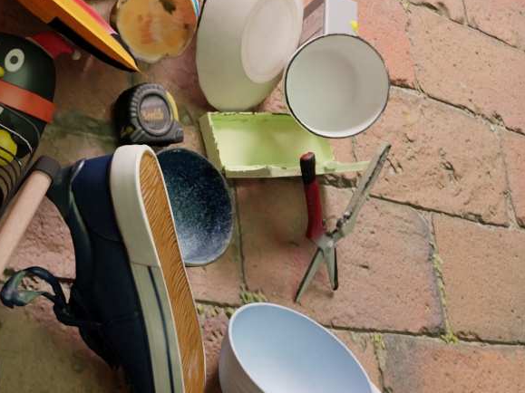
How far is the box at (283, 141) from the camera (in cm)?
91.5
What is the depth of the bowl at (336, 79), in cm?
91.7
